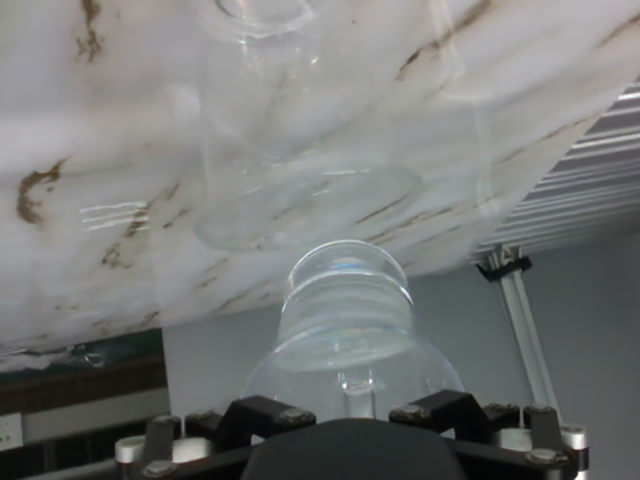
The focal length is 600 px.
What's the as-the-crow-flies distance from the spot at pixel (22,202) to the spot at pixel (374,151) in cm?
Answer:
21.4 cm
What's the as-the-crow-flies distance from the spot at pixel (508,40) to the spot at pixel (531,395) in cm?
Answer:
68.9 cm
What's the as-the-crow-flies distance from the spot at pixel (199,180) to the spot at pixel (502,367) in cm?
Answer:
64.7 cm
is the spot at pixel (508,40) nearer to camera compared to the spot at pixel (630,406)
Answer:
yes
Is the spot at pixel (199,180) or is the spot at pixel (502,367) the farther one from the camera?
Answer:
the spot at pixel (502,367)
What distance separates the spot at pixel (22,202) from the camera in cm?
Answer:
36.9 cm
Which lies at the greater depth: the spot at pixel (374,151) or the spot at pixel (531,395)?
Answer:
the spot at pixel (531,395)
